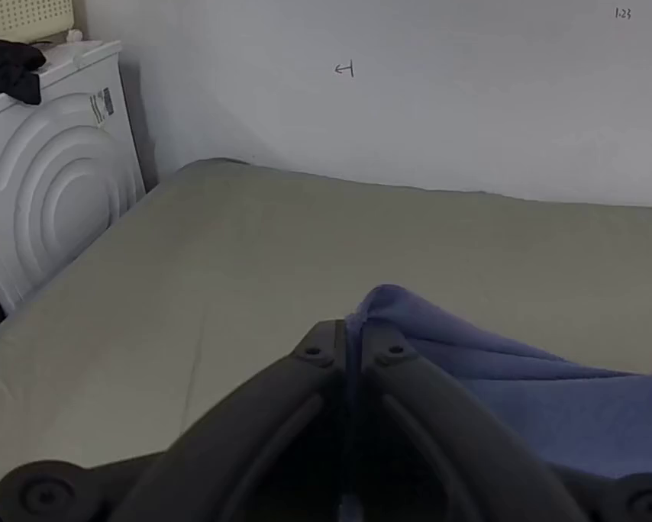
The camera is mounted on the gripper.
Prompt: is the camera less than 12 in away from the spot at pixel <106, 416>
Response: No

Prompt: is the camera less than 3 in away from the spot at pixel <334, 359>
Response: No

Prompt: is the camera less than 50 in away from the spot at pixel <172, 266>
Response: Yes

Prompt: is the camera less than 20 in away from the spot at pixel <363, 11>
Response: No

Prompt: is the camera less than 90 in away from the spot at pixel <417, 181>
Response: Yes

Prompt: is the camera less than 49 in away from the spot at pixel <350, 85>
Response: Yes

